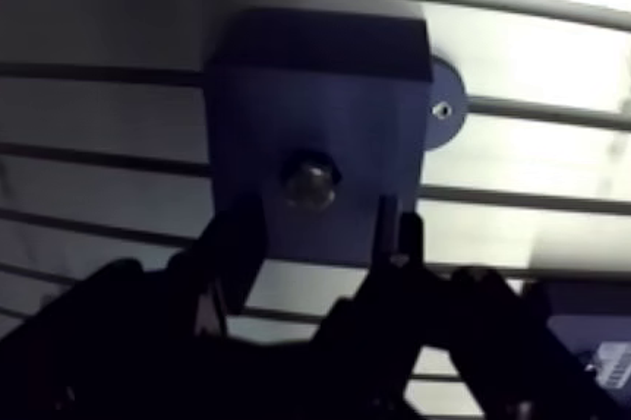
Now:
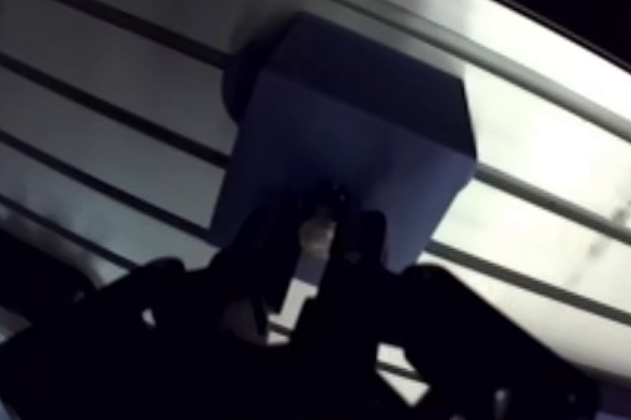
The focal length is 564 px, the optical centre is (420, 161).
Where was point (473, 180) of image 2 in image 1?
[469, 115]
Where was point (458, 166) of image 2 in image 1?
[415, 93]
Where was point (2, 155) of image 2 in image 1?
[35, 236]
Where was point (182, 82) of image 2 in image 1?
[164, 111]
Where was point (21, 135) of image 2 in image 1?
[45, 211]
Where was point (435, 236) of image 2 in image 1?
[449, 182]
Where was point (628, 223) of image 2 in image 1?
out of view
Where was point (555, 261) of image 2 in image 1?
[579, 172]
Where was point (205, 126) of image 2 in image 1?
[199, 145]
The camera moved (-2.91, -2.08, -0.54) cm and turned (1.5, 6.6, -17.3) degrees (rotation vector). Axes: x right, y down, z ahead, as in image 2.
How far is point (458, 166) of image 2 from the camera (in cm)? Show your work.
Match in image 1: (415, 93)
Lens distortion: small
Corrected for the turn = (415, 93) rotated by (-1.5, -6.6, 17.3) degrees = (369, 99)
Shift in x = 369 − 458 = -89 px
Pixels from centre = 369 − 420 = -51 px
Depth = (focal length × move right − pixels from centre × move ahead) ÷ shift = (564 × (-2.91) − (-51) × (-0.54)) ÷ (-89) = (-1641.24 − 27.54) ÷ (-89) = -1668.78 ÷ (-89) = 18.8 cm
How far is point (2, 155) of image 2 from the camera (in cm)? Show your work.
Match in image 1: (35, 236)
Lens distortion: too large to triangulate
Depth ≈ 26.6 cm
